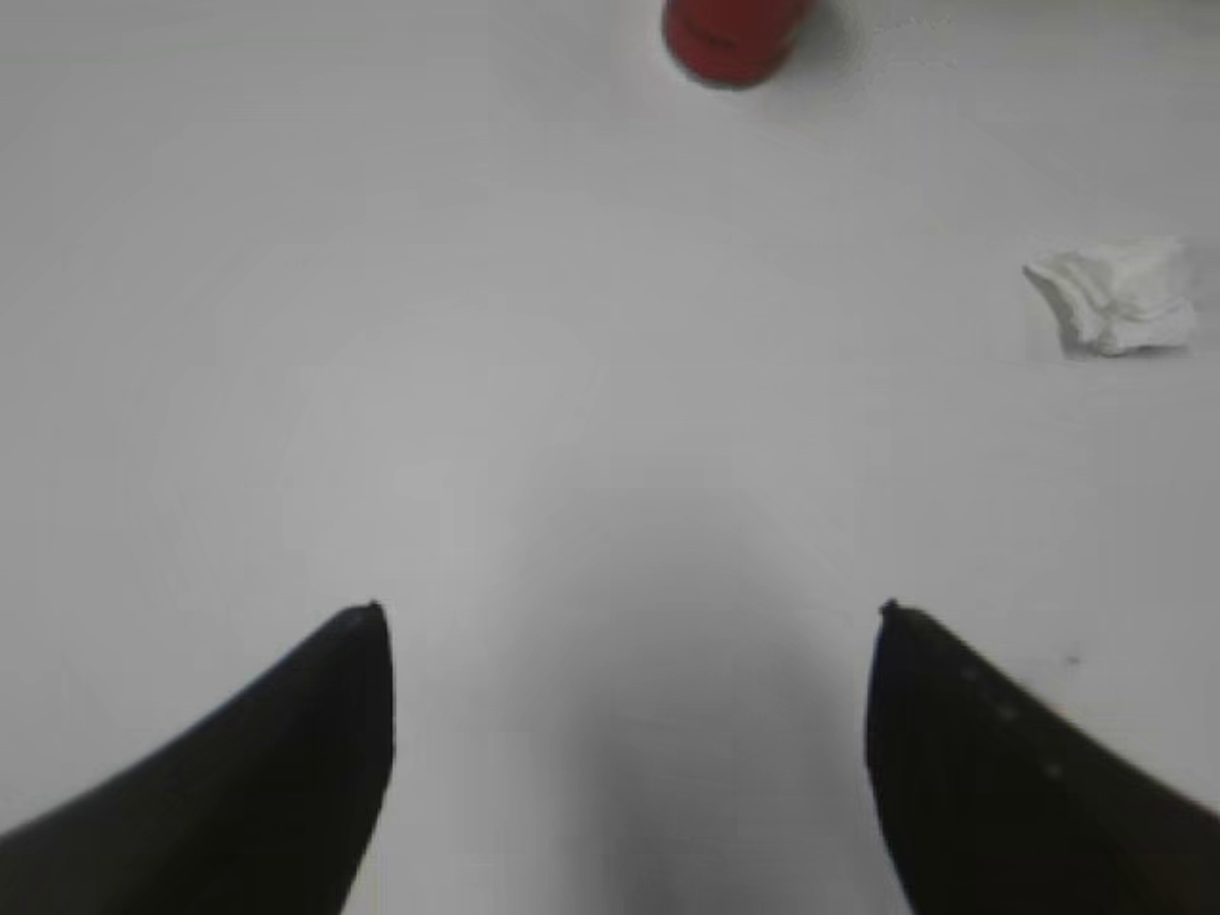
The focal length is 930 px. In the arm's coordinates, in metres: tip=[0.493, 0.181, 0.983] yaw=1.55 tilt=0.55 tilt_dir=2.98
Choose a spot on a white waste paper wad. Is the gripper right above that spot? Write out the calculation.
White waste paper wad: at (1119, 294)
Spot straight below the gripper: (569, 635)
Gap right in the image ≈ 0.202 m
Gap up in the image ≈ 0.128 m
Image right, in the arm's axes = (cos(yaw), sin(yaw)) = (cos(1.55), sin(1.55)) = (0.021, 1.000)
Image up, in the arm's axes = (-sin(yaw), cos(yaw)) = (-1.000, 0.021)
Move = gap right · image right + gap up · image up = 0.202 · (0.021, 1.000) + 0.128 · (-1.000, 0.021) = (-0.124, 0.205) m
New position = tip + move = (0.493, 0.181) + (-0.124, 0.205) = (0.369, 0.386) m
Distance to move = √((-0.124)² + 0.205²) = 0.240 m
Lined up (within 0.02 m)? 0.240 ≥ 0.02, so no
